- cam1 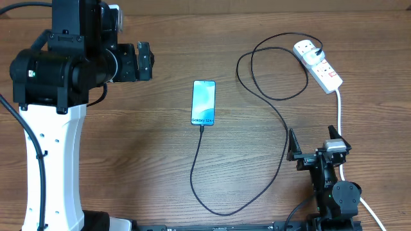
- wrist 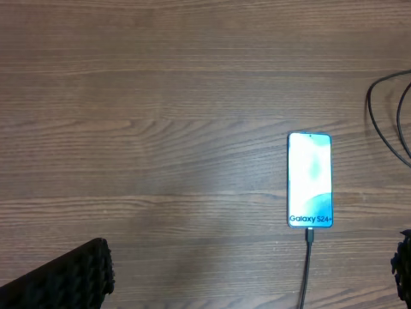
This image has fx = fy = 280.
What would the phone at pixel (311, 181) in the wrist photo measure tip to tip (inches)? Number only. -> 6.1
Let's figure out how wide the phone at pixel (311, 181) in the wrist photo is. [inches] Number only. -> 2.9
